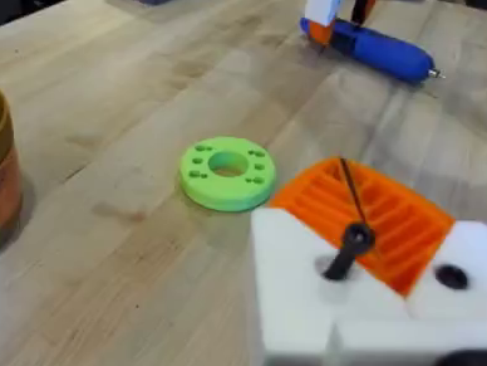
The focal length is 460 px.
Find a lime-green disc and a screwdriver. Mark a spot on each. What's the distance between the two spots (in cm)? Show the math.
Lime-green disc: pixel (227, 171), depth ~ 43.7 cm
Screwdriver: pixel (389, 54), depth ~ 59.3 cm
Offset in the image plane ~ 25.5 cm
Depth offset = 59.3 - 43.7 = 15.6 cm
Straight-line distance = sqrt(offset in the image plane**2 + depth offset**2) = sqrt(25.5**2 + 15.6**2) = 29.9 cm
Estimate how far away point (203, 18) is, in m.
0.73
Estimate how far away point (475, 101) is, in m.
0.58
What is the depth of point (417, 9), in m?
0.82
